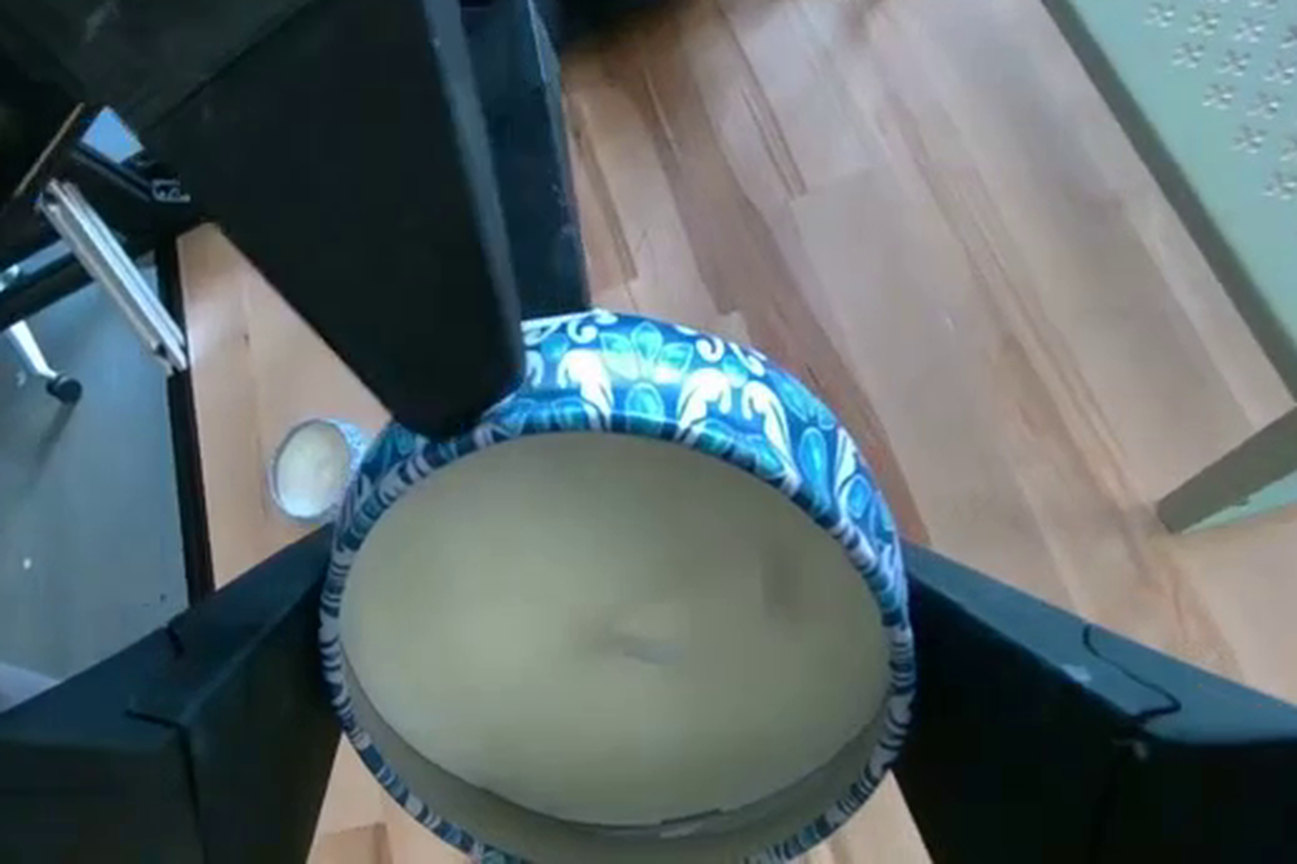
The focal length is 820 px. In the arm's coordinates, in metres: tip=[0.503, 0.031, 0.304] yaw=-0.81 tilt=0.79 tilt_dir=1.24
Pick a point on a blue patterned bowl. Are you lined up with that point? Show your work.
Blue patterned bowl: at (614, 602)
Spot straight below the gripper: (615, 553)
Offset right in the image ≈ 0.005 m
Offset up in the image ≈ -0.008 m
Image right, in the arm's axes = (cos(yaw), sin(yaw)) = (cos(-0.81), sin(-0.81)) = (0.689, -0.724)
Image up, in the arm's axes = (-sin(yaw), cos(yaw)) = (0.724, 0.689)
Move = offset right × image right + offset up × image up = 0.005 × (0.689, -0.724) + (-0.008) × (0.724, 0.689) = (-0.002, -0.009) m
New position = tip + move = (0.503, 0.031) + (-0.002, -0.009) = (0.501, 0.022) m
Distance to move = √((-0.002)² + (-0.009)²) = 0.009 m
Lined up (within 0.02 m)? 0.009 < 0.02, so yes
